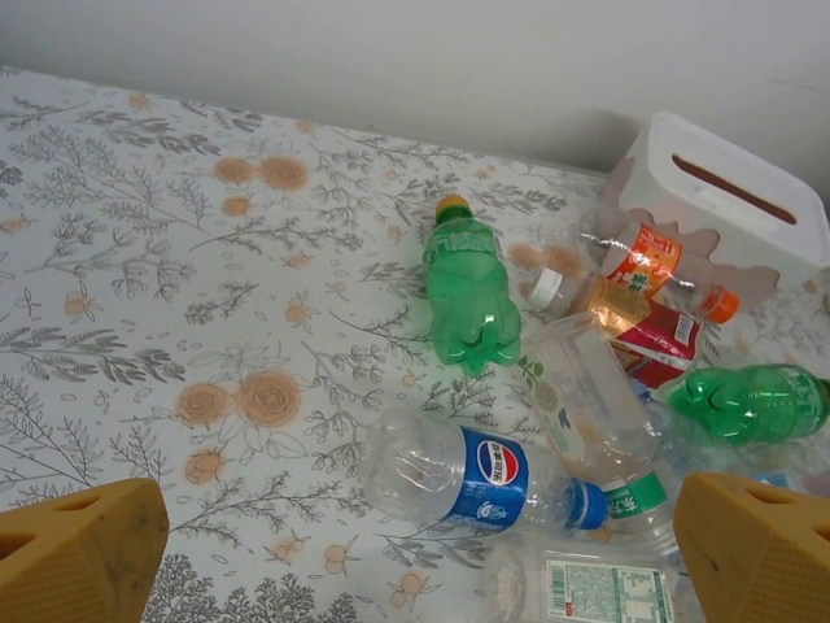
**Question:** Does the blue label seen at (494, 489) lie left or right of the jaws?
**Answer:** right

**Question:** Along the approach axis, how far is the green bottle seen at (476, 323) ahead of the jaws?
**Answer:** 22.8 cm

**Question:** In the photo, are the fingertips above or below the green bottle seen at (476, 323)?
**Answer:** below

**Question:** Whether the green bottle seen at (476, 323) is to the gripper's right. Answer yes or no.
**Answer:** yes

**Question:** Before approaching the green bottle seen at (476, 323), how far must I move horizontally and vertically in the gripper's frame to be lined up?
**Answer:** 3.9 cm to the right / 7.8 cm down

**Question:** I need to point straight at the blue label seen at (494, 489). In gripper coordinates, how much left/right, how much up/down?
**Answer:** 4.4 cm to the right / 13.9 cm down

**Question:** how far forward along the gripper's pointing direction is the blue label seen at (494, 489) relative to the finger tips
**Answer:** 14.4 cm

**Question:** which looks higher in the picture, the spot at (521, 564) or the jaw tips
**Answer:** the jaw tips

